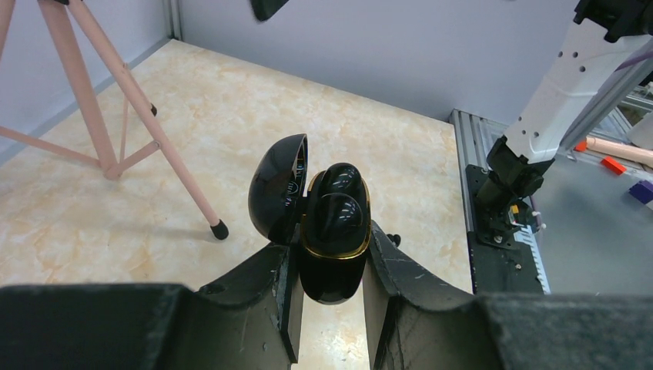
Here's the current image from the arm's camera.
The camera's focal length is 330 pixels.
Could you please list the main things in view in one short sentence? There is a glossy black rounded object between gripper fingers, a stand with pinkish legs, and part of a white and black robot arm.
Along the viewing direction, how far away is the point at (315,122)? Measure in inches. 27.2 inches
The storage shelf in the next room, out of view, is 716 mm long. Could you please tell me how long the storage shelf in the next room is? 716 mm
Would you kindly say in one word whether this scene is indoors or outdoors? Indoors
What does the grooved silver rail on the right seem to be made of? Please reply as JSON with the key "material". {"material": "metal"}
Camera-wise, the point at (94,189) or the glossy black charging case at pixel (332,247), which is closer? the glossy black charging case at pixel (332,247)
